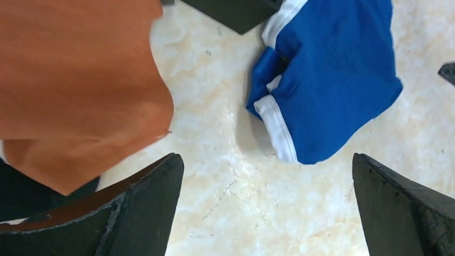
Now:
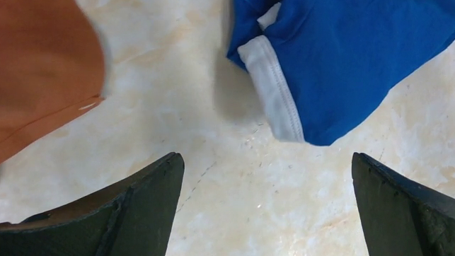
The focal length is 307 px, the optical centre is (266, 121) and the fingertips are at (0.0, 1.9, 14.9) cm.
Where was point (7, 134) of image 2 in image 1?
[116, 150]
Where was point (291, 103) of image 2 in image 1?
[289, 137]
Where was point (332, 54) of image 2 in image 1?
[313, 107]
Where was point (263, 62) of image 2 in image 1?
[271, 111]
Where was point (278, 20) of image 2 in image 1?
[279, 86]
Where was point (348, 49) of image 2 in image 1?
[323, 104]
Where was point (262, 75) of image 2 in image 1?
[270, 119]
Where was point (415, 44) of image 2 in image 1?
[368, 101]
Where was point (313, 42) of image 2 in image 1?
[302, 99]
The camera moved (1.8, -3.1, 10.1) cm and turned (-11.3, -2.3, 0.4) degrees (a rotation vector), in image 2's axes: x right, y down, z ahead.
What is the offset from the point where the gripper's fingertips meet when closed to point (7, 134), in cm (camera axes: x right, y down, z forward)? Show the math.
In image 1: (116, 150)
Lens distortion: small
Without the rotation = (116, 150) rotated by (11.3, 2.3, -0.4) degrees = (131, 90)
Parallax in x = 131 − 7 = 124 px
Pixels from centre = 131 − 266 = -135 px
Depth = (focal length × move right − pixels from centre × move ahead) ÷ parallax = (307 × 1.8 − (-135) × 10.1) ÷ 124 = (552.6 − (-1363.5)) ÷ 124 = 1916.1 ÷ 124 = 15.5 cm
Right of the camera ≈ -13.3 cm
Down from the camera ≈ 0.6 cm
From the fingertips = (right, down, depth) − fingertips = (-13.3, 0.6, 15.5) − (0.0, 1.9, 14.9) = (-13.3, -1.3, 0.6) cm
Between the fingers? no
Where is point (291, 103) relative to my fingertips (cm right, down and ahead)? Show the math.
In image 1: (289, 137)
Lens distortion: small
Without the rotation = (289, 137) rotated by (11.3, 2.3, -0.4) degrees = (302, 76)
Parallax in y = 76 − 103 = -27 px
Pixels from centre = 76 − 121 = -45 px
Depth = (focal length × move down − pixels from centre × move ahead) ÷ parallax = (307 × (-3.1) − (-45) × 10.1) ÷ (-27) = (-951.7 − (-454.5)) ÷ (-27) = -497.2 ÷ (-27) = 18.4 cm
Right of the camera = (x − centre x) × depth ÷ focal length = (291 − 266) × 18.4 ÷ 307 = 1.5 cm
Down from the camera = (y − centre y) × depth ÷ focal length = (103 − 121) × 18.4 ÷ 307 = -1.1 cm
From the fingertips = (right, down, depth) − fingertips = (1.5, -1.1, 18.4) − (0.0, 1.9, 14.9) = (1.5, -3.0, 3.5) cm
Between the fingers? no
